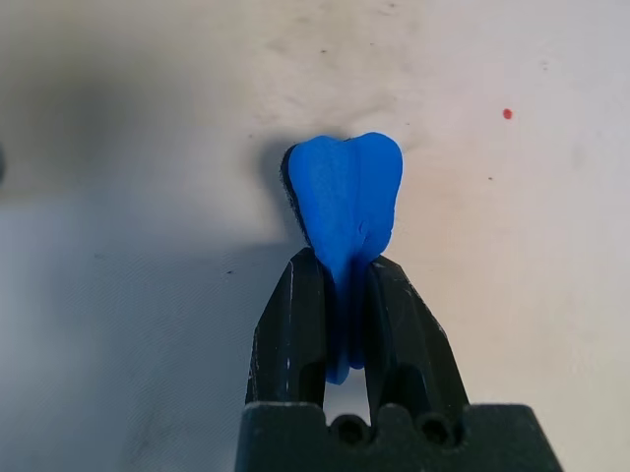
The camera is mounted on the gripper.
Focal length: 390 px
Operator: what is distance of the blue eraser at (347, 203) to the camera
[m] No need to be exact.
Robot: ~0.11 m.
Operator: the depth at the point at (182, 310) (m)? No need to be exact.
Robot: ~0.13 m.
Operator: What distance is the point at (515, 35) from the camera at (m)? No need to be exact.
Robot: ~0.13 m.
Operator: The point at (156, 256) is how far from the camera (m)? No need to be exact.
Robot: ~0.13 m.
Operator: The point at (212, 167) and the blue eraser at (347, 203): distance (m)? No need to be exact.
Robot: ~0.05 m.
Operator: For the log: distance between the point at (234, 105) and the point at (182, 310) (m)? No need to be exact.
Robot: ~0.07 m.
